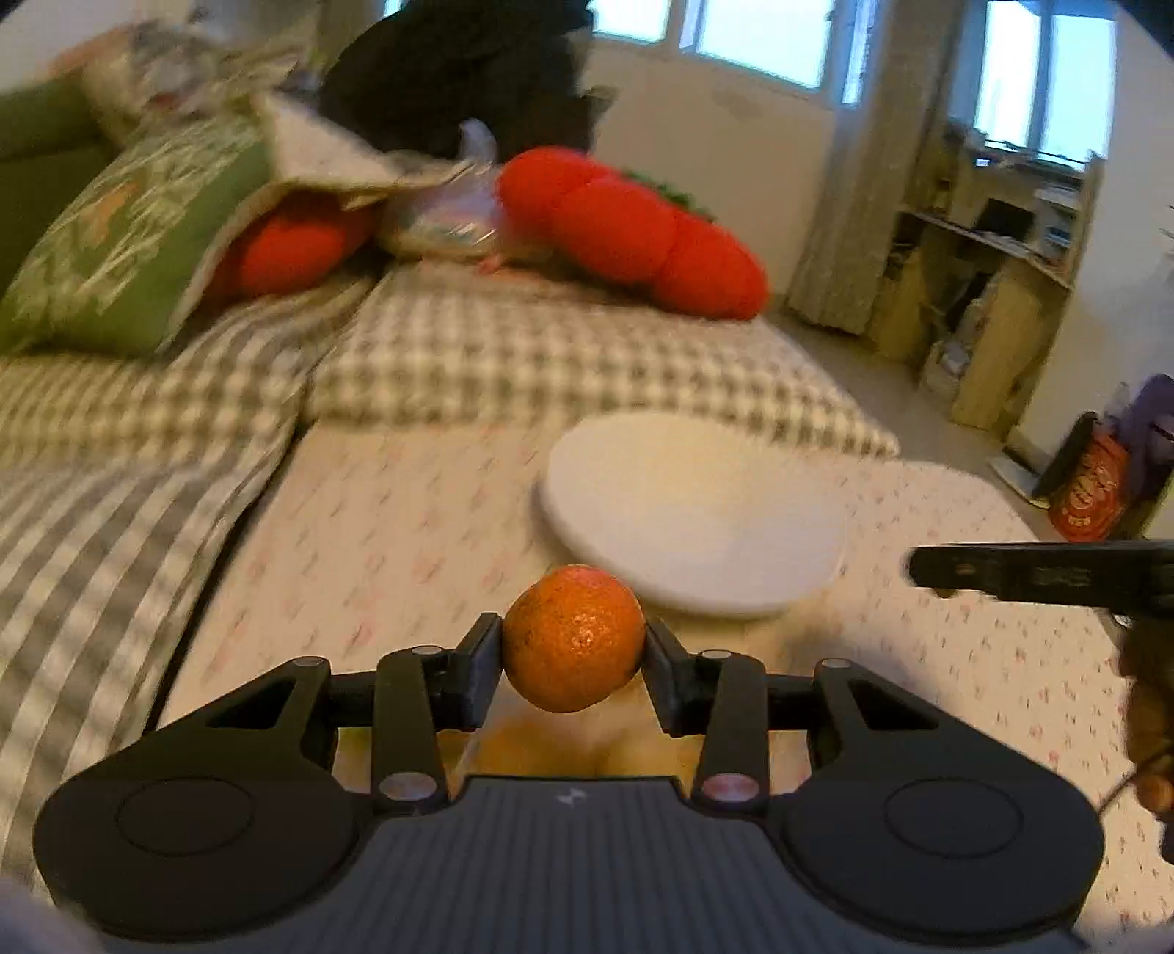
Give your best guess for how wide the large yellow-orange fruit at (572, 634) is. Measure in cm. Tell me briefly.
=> It measures about 3.9 cm.
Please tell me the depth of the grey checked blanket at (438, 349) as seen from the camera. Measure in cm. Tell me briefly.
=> 44.1 cm.
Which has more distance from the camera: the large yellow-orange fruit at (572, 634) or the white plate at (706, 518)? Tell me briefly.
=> The more distant is the white plate.
